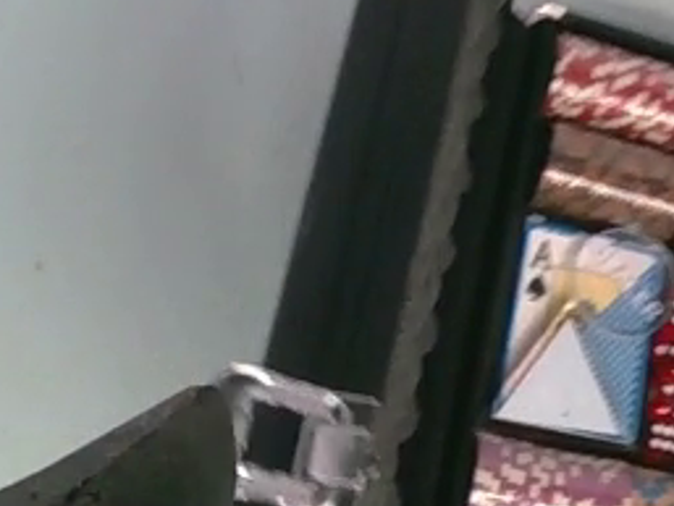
Say whether the spot at <499, 467> is located less than 620 mm from the camera that shot this.
A: Yes B: No
A
I want to know how far the spot at <103, 103> is from the spot at <87, 323>.
A: 98 mm B: 207 mm
A
Estimate the camera's range to the spot at <559, 357>.
A: 478 mm B: 218 mm C: 323 mm
A
